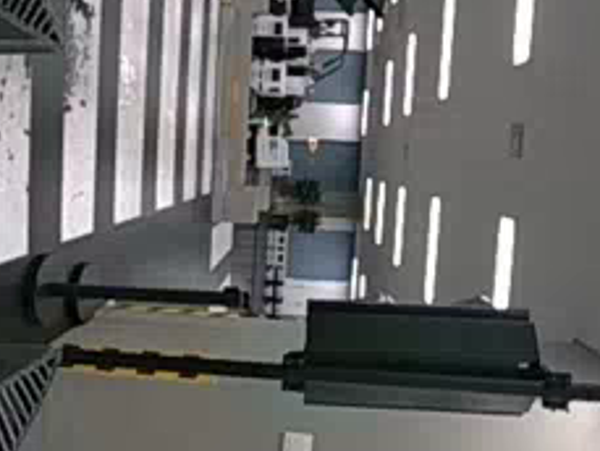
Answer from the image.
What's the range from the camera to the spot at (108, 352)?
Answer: Estimated at 1741 millimeters.
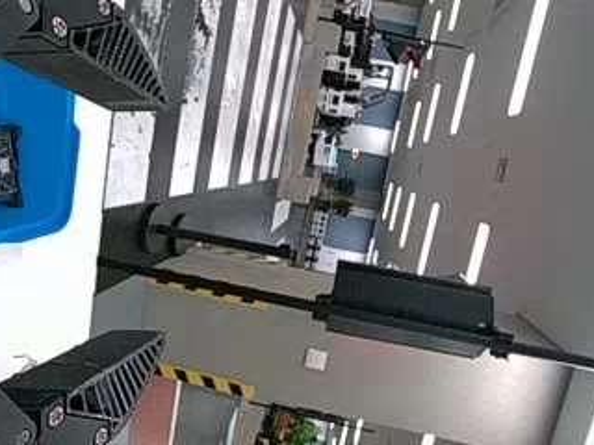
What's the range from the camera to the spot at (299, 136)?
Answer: Estimated at 7595 millimeters.
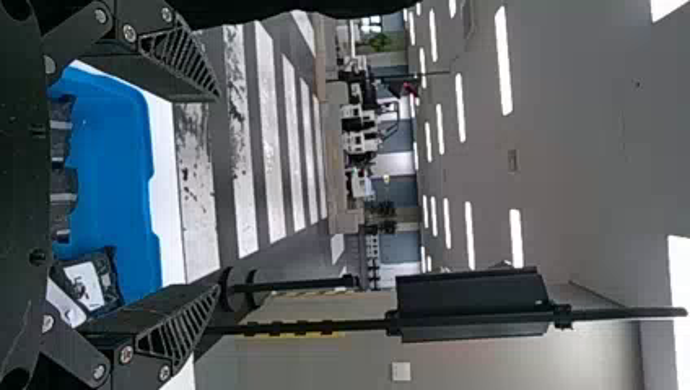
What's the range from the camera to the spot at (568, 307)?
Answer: Estimated at 1577 millimeters.
